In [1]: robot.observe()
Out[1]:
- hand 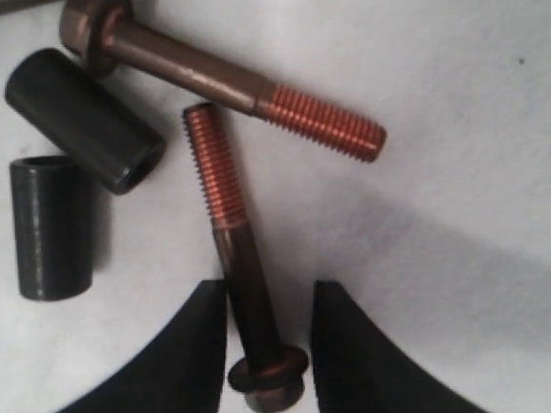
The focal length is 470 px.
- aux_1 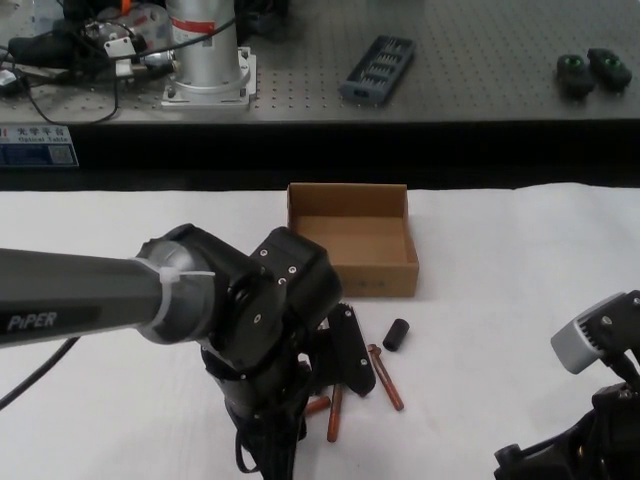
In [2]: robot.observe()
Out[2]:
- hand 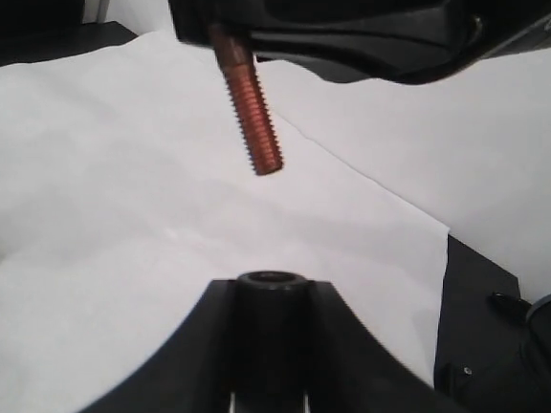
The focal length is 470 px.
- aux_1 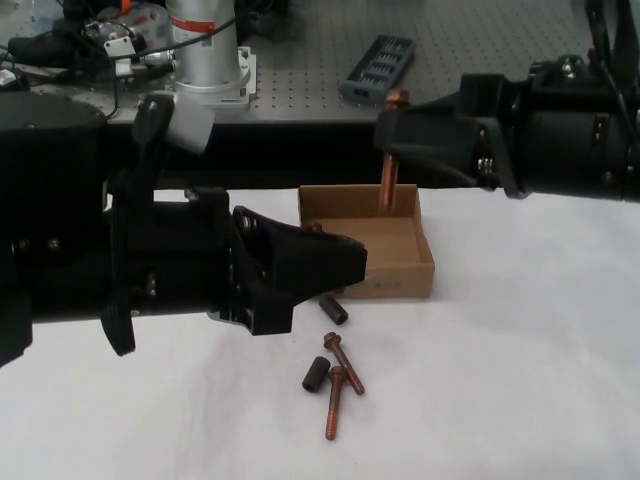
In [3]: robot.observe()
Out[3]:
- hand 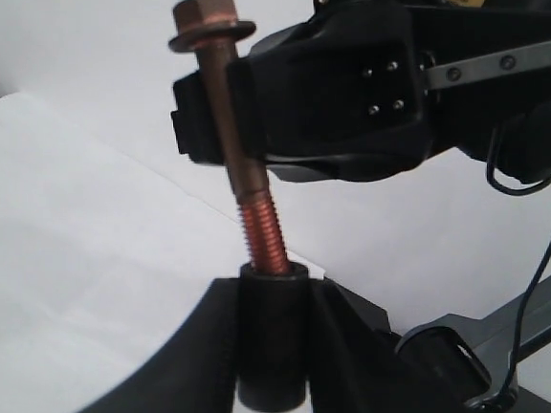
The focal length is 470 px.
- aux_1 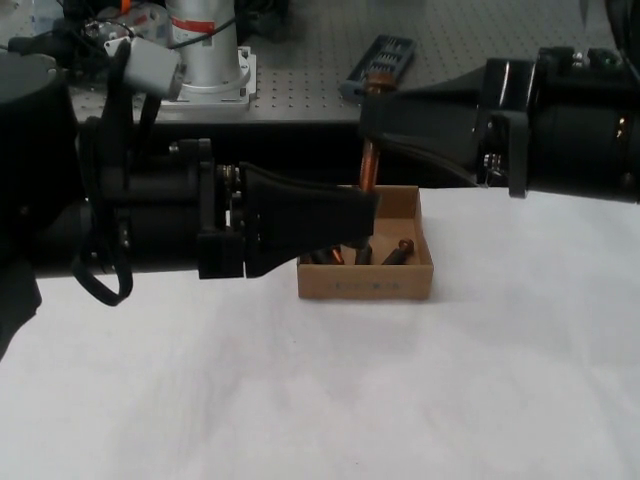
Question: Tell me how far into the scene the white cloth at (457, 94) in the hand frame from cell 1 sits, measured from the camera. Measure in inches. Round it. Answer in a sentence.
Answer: The picture puts the white cloth at (457, 94) in the hand frame from cell 1 at a depth of 4 in.

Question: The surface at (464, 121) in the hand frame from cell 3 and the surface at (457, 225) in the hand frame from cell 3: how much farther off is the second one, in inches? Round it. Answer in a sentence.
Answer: The front-to-back separation from the surface at (464, 121) in the hand frame from cell 3 back to the surface at (457, 225) in the hand frame from cell 3 is 22 in.

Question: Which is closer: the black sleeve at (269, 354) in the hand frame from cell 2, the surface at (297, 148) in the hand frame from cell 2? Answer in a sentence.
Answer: Of the surface at (297, 148) in the hand frame from cell 2 and the black sleeve at (269, 354) in the hand frame from cell 2, the one nearer the lens is the black sleeve at (269, 354) in the hand frame from cell 2.

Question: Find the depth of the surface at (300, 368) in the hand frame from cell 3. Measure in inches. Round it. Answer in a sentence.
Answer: Along the camera's viewing axis, the surface at (300, 368) in the hand frame from cell 3 is 4 in out.

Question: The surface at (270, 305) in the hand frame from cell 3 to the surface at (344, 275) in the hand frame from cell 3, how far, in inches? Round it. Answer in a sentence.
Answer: Between the surface at (270, 305) in the hand frame from cell 3 and the surface at (344, 275) in the hand frame from cell 3, the distance is 27 in.

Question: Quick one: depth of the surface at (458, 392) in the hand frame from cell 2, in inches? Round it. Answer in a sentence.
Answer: The distance from the camera to the surface at (458, 392) in the hand frame from cell 2 is 19 in.

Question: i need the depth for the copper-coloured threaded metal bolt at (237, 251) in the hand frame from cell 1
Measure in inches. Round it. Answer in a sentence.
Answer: In camera coordinates, the copper-coloured threaded metal bolt at (237, 251) in the hand frame from cell 1 has a depth of 4 in.

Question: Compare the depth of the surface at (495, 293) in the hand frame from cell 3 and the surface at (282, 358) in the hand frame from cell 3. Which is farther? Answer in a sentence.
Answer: When the surface at (495, 293) in the hand frame from cell 3 and the surface at (282, 358) in the hand frame from cell 3 are compared by camera distance, the farther is the surface at (495, 293) in the hand frame from cell 3.

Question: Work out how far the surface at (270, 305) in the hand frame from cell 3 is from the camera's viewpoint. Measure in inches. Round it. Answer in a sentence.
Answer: The surface at (270, 305) in the hand frame from cell 3 appears at a camera distance of 4 in.

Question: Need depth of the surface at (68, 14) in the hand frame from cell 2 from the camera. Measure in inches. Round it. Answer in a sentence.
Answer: Relative to the camera, the surface at (68, 14) in the hand frame from cell 2 sits at a depth of 28 in.

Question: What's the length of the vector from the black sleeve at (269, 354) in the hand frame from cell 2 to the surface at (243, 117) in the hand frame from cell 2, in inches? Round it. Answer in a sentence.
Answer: A string stretched from the black sleeve at (269, 354) in the hand frame from cell 2 to the surface at (243, 117) in the hand frame from cell 2 would measure 2 in.

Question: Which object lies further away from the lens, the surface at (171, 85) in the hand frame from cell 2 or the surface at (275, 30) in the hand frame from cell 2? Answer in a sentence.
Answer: Given the surface at (171, 85) in the hand frame from cell 2 and the surface at (275, 30) in the hand frame from cell 2, the farther one from the lens is the surface at (171, 85) in the hand frame from cell 2.

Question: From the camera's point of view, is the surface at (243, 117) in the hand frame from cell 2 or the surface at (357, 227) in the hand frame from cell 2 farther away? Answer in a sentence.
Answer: Between the surface at (357, 227) in the hand frame from cell 2 and the surface at (243, 117) in the hand frame from cell 2, the greater distance from the camera belongs to the surface at (357, 227) in the hand frame from cell 2.

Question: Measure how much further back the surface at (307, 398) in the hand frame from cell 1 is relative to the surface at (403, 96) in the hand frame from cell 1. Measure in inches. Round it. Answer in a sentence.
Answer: The difference in camera distance, the surface at (307, 398) in the hand frame from cell 1 minus the surface at (403, 96) in the hand frame from cell 1, is 1 in.

